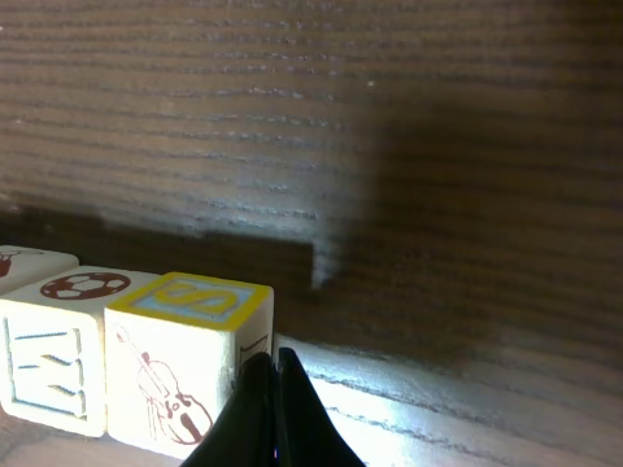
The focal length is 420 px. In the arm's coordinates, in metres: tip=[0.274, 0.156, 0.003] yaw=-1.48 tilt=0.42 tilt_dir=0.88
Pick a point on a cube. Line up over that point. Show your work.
Cube: pixel (186, 328)
Going straight down, the gripper lands at: (280, 358)
Error right in the picture ≈ -0.009 m
Error up in the picture ≈ 0.019 m
Picture right, in the arm's axes = (cos(yaw), sin(yaw)) = (cos(-1.48), sin(-1.48)) = (0.091, -0.996)
Picture up, in the arm's axes = (-sin(yaw), cos(yaw)) = (0.996, 0.091)
Move = error right × picture right + error up × picture up = -0.009 × (0.091, -0.996) + 0.019 × (0.996, 0.091) = (0.018, 0.011) m
Goal = tip + move = (0.274, 0.156) + (0.018, 0.011) = (0.292, 0.167) m
Length of the move = √(0.018² + 0.011²) = 0.021 m
Lined up to begin with (within 0.02 m)? 0.021 ≥ 0.02, so no
